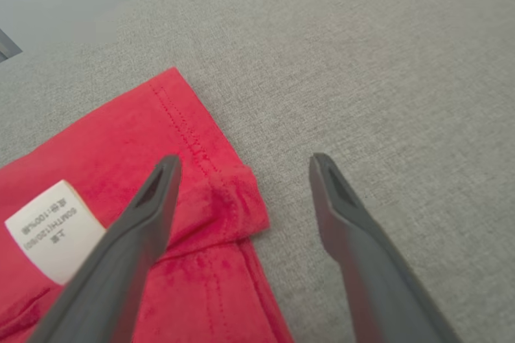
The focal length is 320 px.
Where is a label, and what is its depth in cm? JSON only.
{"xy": [53, 229], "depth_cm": 10.7}
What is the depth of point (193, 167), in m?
0.142
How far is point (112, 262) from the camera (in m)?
0.066
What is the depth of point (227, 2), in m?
0.238
